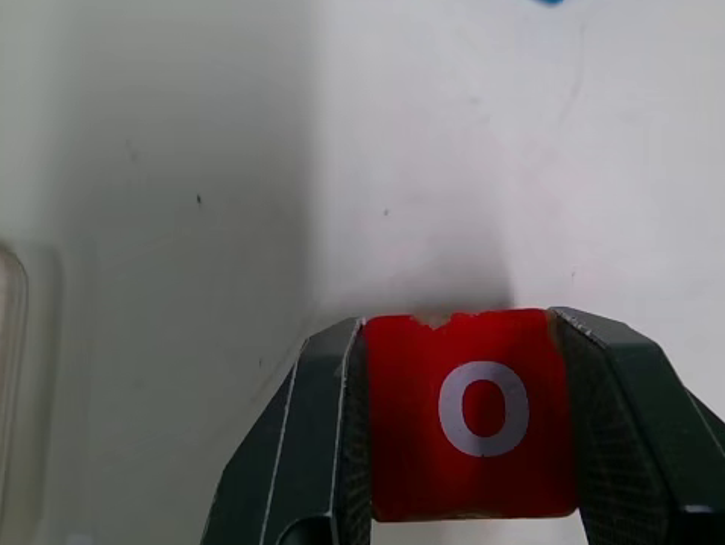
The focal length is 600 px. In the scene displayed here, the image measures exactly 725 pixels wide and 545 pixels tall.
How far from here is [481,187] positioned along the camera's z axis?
4.92 inches

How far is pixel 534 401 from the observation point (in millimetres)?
91

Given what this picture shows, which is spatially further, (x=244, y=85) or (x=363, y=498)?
(x=244, y=85)

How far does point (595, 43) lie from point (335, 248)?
2.93 inches

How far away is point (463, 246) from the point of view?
122 mm

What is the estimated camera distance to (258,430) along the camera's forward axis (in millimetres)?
69

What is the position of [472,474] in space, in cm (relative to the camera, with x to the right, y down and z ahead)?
(1.7, 3.1, 9.0)

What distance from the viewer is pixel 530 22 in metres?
0.134

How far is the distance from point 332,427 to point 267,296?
0.055 metres

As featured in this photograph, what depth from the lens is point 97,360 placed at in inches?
4.31

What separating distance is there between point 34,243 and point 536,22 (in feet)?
0.375

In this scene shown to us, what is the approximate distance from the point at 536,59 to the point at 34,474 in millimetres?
128

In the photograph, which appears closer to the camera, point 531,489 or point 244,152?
point 531,489

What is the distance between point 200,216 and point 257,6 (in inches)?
1.95

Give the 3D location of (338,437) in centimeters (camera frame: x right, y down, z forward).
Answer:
(-0.3, 1.9, 6.7)

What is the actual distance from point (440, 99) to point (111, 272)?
0.076m

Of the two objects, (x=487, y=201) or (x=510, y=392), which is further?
(x=487, y=201)

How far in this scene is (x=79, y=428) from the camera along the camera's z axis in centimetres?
10.5

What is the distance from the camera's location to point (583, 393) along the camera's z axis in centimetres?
8.2

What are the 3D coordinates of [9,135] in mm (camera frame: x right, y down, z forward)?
(-71, -28, 124)

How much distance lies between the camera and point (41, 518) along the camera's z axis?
0.101m
